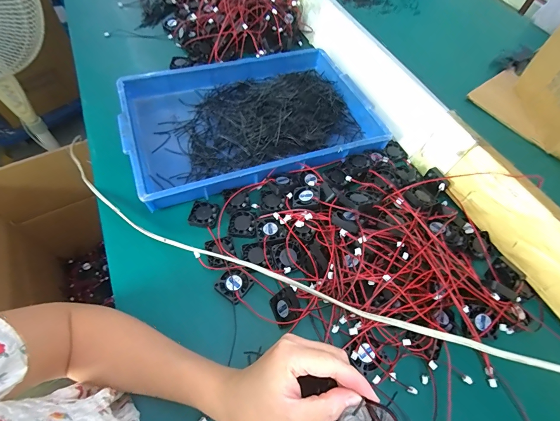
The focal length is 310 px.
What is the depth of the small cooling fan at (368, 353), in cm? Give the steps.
Edges: (347, 346), (376, 374)
True size: about 4.7 cm
Size in the image = sqrt((376 - 347)^2 + (374 - 346)^2) = 40 px
Depth = focal length * true size / size in the image = 310 * 4.7 / 40 = 36.4 cm
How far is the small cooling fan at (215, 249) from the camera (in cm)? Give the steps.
Edges: (207, 257), (235, 251)
True size: about 4.0 cm
Size in the image = sqrt((235 - 207)^2 + (257 - 251)^2) = 29 px
Depth = focal length * true size / size in the image = 310 * 4.0 / 29 = 42.8 cm
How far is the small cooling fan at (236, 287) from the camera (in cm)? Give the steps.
Edges: (243, 272), (223, 296)
True size: about 4.1 cm
Size in the image = sqrt((243 - 223)^2 + (296 - 272)^2) = 31 px
Depth = focal length * true size / size in the image = 310 * 4.1 / 31 = 41.0 cm
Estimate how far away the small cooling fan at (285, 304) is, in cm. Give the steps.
Edges: (277, 292), (292, 323)
True size: about 4.2 cm
Size in the image = sqrt((292 - 277)^2 + (323 - 292)^2) = 34 px
Depth = focal length * true size / size in the image = 310 * 4.2 / 34 = 38.3 cm
